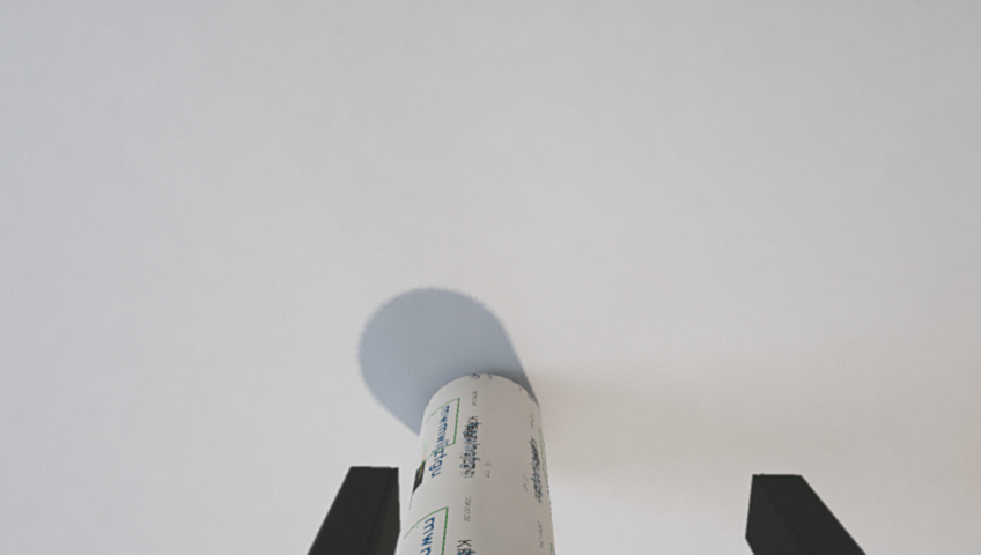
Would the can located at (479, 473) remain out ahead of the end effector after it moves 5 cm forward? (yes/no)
yes
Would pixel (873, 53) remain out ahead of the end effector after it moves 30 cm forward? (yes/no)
no
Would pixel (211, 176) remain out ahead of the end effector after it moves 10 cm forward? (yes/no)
yes
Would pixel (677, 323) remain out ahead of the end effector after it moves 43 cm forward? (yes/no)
no
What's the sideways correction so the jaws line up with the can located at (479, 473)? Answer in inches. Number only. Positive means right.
-0.7
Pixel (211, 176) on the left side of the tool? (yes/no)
yes
